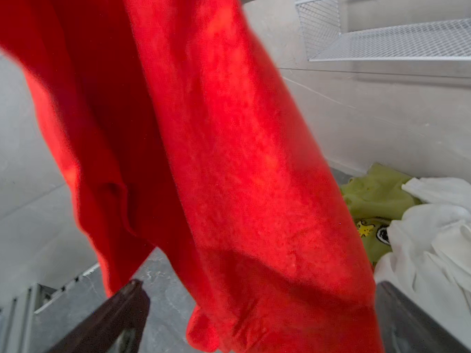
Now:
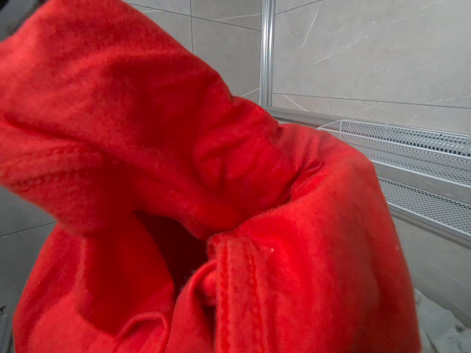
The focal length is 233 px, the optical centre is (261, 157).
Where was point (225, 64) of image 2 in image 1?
out of view
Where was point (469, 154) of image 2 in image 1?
out of view
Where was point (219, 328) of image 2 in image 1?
moved
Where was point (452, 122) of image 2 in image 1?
out of view
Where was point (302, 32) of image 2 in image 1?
out of view
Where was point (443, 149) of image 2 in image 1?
out of view
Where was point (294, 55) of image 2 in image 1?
out of view
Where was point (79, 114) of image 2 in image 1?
moved
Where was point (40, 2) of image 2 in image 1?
out of view
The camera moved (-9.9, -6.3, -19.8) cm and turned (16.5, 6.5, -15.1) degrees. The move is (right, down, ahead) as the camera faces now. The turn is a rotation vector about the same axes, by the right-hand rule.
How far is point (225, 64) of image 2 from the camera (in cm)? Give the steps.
Match in image 1: out of view, so can't triangulate
Estimated depth ≈ 77.8 cm
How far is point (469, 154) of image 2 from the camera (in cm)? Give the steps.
Match in image 1: out of view, so can't triangulate
Estimated depth ≈ 44.9 cm
